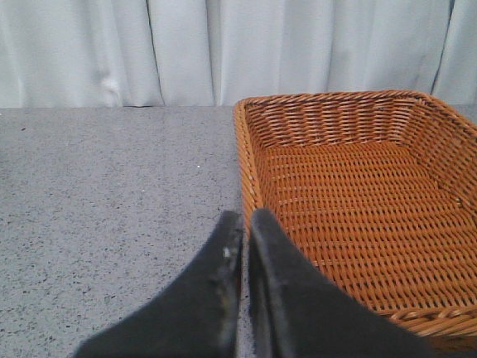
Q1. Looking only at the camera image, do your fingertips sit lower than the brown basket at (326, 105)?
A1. yes

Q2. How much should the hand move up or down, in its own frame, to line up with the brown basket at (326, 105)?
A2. down by 6.1 cm

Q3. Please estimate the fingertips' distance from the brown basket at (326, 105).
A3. 40.4 cm

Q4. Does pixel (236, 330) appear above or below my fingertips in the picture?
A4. below

